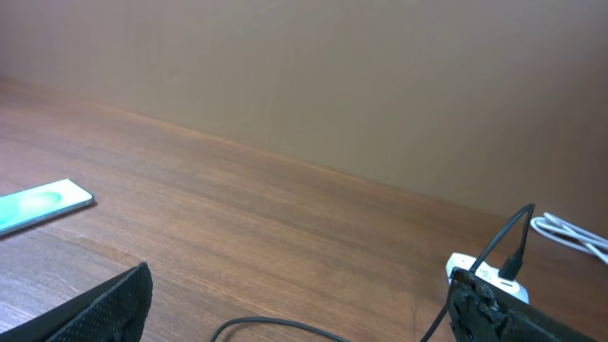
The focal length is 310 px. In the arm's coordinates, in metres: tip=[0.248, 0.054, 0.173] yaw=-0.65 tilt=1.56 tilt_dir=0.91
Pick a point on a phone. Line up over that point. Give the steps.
Phone: at (39, 205)
Spot straight below the gripper: below the picture
Offset right in the picture ≈ -0.284 m
Offset up in the picture ≈ 0.240 m
Picture right, in the arm's axes = (cos(yaw), sin(yaw)) = (cos(-0.65), sin(-0.65)) = (0.796, -0.605)
Picture up, in the arm's axes = (-sin(yaw), cos(yaw)) = (0.605, 0.796)
Move = offset right · picture right + offset up · picture up = -0.284 · (0.796, -0.605) + 0.240 · (0.605, 0.796) = (-0.081, 0.363) m
New position = tip + move = (0.248, 0.054) + (-0.081, 0.363) = (0.167, 0.417) m
Length of the move = √((-0.081)² + 0.363²) = 0.372 m
Lined up to begin with (within 0.02 m)? 0.372 ≥ 0.02, so no
